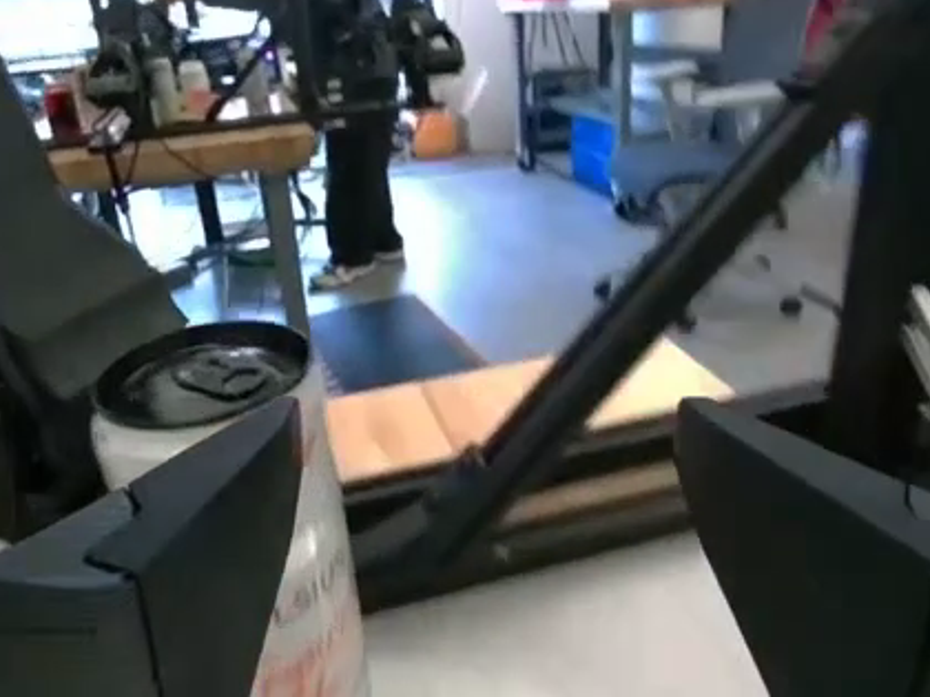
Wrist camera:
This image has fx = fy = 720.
remaining stroke from the gripper tips to the can at <218, 368> - 6.0 cm.
lateral correction for the can at <218, 368> - Left.
